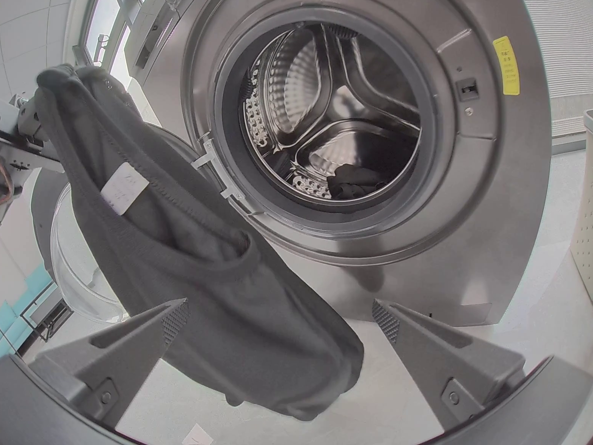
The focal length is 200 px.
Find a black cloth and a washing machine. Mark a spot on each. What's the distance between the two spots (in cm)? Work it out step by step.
Black cloth: at (352, 181), depth ~ 36.6 cm
Washing machine: at (349, 66), depth ~ 38.5 cm
Difference across the image ~ 27.5 cm
Depth difference = 38.5 - 36.6 = 1.9 cm
Total distance = sqrt(difference across the image**2 + depth difference**2) = sqrt(27.5**2 + 1.9**2) = 27.6 cm
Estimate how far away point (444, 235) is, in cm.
21.3
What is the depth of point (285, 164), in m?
0.572
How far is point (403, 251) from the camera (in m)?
0.263
